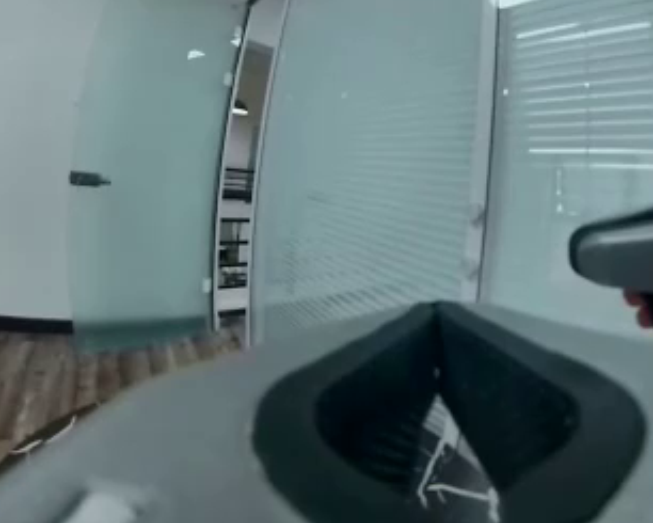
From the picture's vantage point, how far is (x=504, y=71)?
0.423 m

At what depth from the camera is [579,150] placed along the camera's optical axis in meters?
0.356

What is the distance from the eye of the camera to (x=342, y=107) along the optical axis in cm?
83.9

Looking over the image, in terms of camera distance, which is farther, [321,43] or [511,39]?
[321,43]

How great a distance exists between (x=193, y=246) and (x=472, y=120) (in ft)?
6.576

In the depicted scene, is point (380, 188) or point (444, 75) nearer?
point (444, 75)

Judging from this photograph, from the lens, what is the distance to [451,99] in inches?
20.63

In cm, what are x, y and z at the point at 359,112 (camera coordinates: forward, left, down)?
(77.3, -7.3, -38.0)

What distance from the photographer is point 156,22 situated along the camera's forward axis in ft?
5.112

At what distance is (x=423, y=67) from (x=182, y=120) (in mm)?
1743

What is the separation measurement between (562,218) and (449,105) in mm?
304

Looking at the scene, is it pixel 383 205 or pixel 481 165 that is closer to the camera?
pixel 481 165

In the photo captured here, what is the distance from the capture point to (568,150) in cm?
37.0

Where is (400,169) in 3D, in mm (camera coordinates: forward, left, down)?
(668, -155, -194)

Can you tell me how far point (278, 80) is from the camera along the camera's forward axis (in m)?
1.221

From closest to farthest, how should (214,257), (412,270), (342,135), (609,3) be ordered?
(609,3), (412,270), (342,135), (214,257)

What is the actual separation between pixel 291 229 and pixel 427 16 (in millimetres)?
803

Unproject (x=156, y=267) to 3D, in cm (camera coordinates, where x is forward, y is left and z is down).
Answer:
(205.8, 104.0, 8.2)

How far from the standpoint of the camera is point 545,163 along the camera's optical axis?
40.5 cm

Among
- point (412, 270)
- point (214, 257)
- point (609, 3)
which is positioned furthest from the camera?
point (214, 257)

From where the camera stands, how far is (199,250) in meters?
2.191

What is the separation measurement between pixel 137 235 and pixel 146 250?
103mm

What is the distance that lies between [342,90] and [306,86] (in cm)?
25.0
